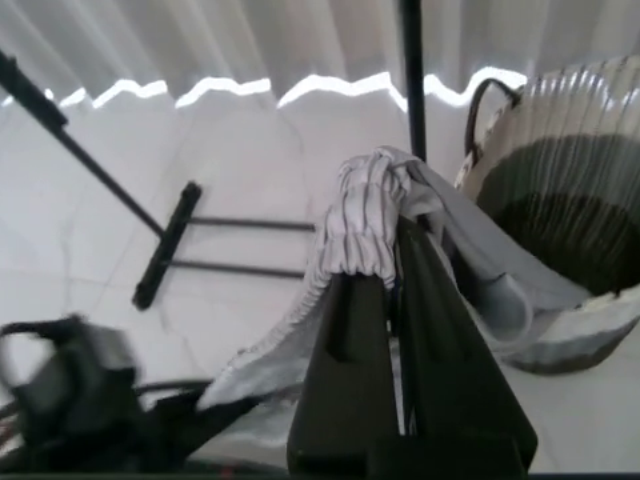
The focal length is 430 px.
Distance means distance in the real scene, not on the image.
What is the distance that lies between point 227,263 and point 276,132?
1.569 ft

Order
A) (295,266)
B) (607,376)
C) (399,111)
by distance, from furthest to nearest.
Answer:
(399,111) → (295,266) → (607,376)

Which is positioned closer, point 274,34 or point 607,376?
point 607,376

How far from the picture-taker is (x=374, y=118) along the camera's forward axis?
1334 mm

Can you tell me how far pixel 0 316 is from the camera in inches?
50.25

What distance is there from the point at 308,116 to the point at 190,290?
25.95 inches

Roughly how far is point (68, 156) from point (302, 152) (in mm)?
881

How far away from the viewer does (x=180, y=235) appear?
49.95 inches

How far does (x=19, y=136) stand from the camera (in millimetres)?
1719

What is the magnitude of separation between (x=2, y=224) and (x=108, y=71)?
0.671 metres

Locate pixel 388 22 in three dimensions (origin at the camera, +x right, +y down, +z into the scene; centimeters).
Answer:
(18.9, -59.9, 116.8)

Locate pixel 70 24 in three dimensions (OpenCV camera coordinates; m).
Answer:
(-0.853, -0.737, 1.509)

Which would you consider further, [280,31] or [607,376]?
[280,31]

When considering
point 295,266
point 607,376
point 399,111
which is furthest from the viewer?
point 399,111

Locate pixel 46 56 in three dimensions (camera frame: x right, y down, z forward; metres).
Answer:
(-0.999, -0.670, 1.617)

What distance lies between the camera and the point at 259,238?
3.924 ft

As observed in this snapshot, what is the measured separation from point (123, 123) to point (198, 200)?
0.549 metres

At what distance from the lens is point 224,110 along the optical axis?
1.522 m

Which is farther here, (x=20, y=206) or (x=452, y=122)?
(x=20, y=206)

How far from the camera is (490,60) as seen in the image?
1210 millimetres

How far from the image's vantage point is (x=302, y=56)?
1.382m

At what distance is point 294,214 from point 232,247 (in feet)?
0.630

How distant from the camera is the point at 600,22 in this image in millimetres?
1054
